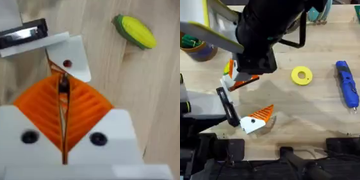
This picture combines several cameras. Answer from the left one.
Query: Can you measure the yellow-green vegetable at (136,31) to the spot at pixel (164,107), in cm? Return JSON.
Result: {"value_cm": 17.3}
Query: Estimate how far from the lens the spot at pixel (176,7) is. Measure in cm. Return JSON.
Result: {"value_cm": 46.6}
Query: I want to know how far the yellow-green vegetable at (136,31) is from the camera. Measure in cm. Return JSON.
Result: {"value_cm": 42.3}
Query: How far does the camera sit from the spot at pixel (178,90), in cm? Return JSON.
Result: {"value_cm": 50.0}
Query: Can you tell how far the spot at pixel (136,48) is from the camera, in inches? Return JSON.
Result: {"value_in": 18.2}
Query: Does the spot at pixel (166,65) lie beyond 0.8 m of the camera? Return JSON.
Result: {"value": false}
